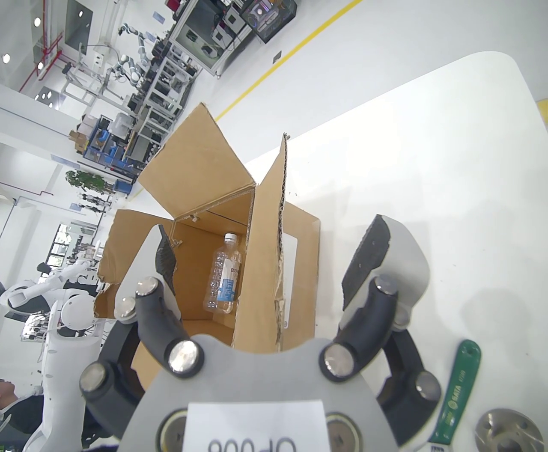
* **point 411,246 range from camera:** 8.1 centimetres.
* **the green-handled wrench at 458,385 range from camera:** 18.6 centimetres.
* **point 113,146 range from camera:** 478.0 centimetres.
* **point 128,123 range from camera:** 467.3 centimetres.
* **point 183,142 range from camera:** 28.9 centimetres.
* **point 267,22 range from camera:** 212.3 centimetres.
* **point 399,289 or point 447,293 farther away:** Point 447,293.
